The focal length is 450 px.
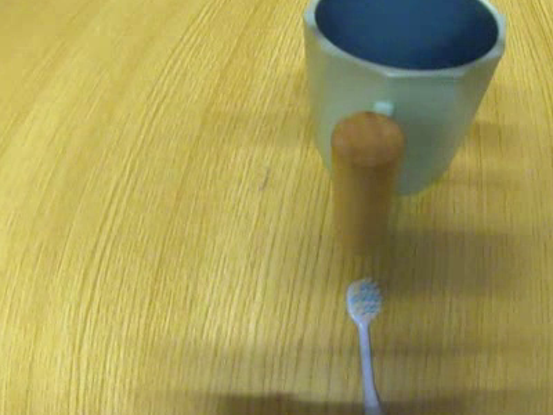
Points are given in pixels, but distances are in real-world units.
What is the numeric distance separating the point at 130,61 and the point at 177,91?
0.06 metres

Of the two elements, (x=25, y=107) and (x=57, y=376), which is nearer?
(x=57, y=376)

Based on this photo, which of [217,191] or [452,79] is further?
[217,191]

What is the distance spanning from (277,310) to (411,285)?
6.8cm

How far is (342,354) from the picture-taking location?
0.20 m

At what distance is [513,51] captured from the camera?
265 millimetres

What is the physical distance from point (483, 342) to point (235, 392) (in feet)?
0.41

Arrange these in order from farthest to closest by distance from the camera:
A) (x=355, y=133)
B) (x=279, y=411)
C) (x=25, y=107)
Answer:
(x=25, y=107) > (x=279, y=411) > (x=355, y=133)

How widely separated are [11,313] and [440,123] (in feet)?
0.86

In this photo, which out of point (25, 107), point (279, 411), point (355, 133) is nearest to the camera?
point (355, 133)

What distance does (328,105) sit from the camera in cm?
18.7

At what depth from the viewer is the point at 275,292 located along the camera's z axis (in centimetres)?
21.5

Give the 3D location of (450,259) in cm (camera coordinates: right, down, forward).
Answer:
(8.7, 2.9, 20.9)

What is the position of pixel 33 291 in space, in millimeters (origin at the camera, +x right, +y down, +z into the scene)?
(-149, 50, 235)

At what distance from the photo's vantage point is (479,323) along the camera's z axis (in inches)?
7.52

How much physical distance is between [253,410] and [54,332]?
0.12 m

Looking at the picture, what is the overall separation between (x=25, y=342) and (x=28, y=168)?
131 mm

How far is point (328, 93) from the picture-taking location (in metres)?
0.18

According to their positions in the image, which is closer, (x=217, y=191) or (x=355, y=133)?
(x=355, y=133)

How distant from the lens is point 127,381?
0.670 ft

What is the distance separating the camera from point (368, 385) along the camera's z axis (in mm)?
184

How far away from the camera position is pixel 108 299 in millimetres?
226

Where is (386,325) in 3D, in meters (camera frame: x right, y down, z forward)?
(0.051, 0.064, 0.198)
